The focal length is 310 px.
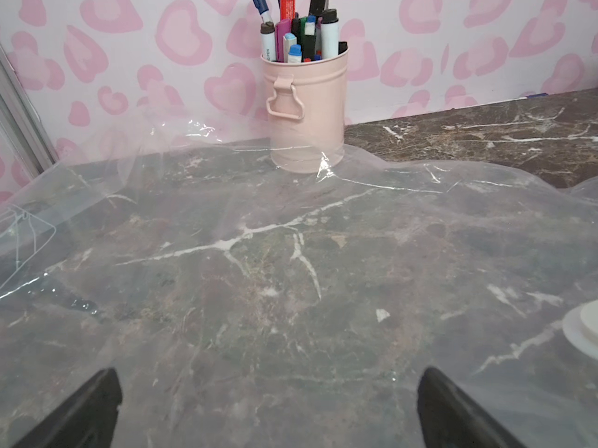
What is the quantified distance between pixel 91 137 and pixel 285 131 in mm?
310

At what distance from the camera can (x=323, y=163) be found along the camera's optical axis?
1.129 ft

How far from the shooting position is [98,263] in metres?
0.273

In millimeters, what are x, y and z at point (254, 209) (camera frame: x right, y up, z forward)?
(-47, 14, 320)

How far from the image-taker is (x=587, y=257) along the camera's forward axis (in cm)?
26.2

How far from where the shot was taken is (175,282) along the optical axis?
10.08 inches

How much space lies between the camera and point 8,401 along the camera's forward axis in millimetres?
189

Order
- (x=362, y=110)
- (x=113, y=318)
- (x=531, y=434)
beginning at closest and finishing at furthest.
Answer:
(x=531, y=434), (x=113, y=318), (x=362, y=110)

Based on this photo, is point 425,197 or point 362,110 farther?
point 362,110

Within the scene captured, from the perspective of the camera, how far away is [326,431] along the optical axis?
0.179 metres

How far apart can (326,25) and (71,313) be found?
12.33 inches

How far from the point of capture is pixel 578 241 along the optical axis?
27.3 centimetres

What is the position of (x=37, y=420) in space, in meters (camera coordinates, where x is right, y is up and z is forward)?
(-0.162, -0.114, 0.182)

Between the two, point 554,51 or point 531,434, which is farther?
point 554,51

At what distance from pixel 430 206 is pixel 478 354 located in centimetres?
13.7

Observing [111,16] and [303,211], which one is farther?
[111,16]

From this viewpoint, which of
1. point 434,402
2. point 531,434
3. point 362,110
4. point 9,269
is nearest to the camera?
point 434,402

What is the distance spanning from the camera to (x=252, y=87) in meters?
0.427

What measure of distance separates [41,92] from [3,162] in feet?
0.326

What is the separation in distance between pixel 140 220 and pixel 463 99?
0.487 m

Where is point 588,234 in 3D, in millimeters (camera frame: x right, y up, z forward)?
(229, -7, 279)

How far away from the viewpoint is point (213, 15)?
369 mm

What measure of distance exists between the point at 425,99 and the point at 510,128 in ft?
0.397
